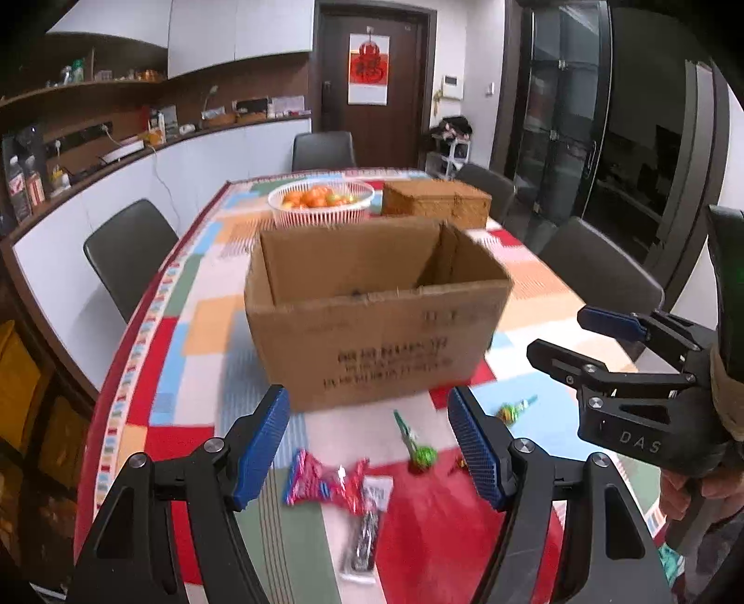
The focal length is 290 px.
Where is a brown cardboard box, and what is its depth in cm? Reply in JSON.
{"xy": [375, 309], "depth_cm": 21.2}
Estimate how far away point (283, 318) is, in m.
0.198
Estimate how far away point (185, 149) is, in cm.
137.5
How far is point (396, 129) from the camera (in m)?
2.109
